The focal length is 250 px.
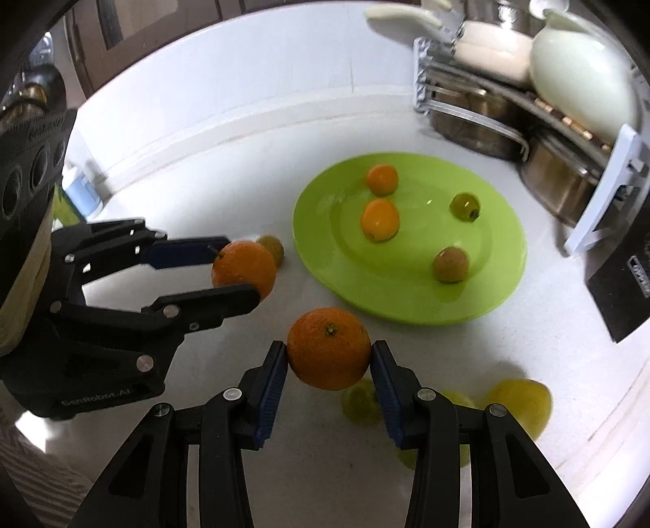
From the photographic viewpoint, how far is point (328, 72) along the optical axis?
0.342 meters

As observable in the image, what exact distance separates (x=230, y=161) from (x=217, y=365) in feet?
1.057

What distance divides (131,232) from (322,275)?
13.9 cm

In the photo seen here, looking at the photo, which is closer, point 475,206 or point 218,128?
point 475,206

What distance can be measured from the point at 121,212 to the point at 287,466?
48.7cm

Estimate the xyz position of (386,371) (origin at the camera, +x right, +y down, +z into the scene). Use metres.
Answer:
(0.023, 0.036, 0.092)

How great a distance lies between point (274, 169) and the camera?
12.32 inches

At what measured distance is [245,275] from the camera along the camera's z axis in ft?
0.422

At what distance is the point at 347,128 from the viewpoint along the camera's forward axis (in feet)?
1.217

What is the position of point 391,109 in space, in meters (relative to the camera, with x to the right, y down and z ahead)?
(0.125, -0.338, 0.405)

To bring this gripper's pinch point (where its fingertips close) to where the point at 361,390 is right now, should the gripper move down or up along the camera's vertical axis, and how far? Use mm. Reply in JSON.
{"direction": "down", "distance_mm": 26}

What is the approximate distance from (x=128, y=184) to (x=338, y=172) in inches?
19.53

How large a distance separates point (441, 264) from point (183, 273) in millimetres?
237

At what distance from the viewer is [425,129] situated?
0.357 meters

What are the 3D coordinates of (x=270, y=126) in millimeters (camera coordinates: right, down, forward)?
(-111, -290, 403)

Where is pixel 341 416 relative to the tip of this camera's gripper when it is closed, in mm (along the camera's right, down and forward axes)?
(6, 51, 12)

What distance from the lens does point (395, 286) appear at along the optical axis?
0.583 feet

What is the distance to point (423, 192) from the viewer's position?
24.7 centimetres

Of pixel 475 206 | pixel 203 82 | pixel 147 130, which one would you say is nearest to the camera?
pixel 475 206

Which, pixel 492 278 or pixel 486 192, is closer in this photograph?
pixel 492 278

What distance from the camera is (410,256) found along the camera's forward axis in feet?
0.654

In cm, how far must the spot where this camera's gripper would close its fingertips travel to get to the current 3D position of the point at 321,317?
2.5

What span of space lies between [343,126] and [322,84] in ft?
0.344

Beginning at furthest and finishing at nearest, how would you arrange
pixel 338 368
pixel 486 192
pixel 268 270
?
1. pixel 486 192
2. pixel 268 270
3. pixel 338 368

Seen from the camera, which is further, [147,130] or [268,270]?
[147,130]

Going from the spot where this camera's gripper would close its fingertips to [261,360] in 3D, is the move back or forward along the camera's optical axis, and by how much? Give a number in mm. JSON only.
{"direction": "forward", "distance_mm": 39}

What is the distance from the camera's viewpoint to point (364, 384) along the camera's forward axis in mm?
134
